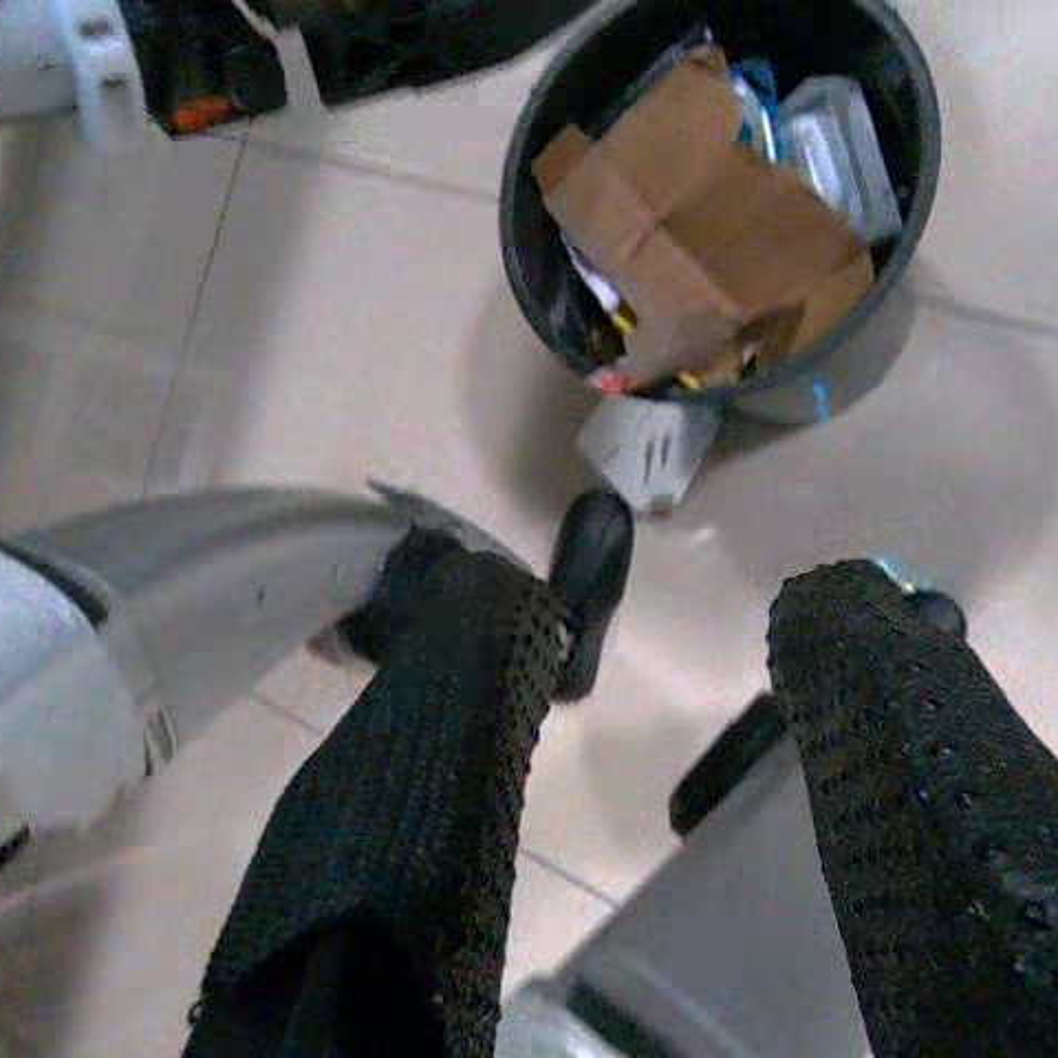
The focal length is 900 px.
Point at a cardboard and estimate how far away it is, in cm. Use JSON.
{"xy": [713, 236], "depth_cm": 53.3}
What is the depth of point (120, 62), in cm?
24.1
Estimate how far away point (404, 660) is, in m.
0.075
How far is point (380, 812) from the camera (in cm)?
6.1
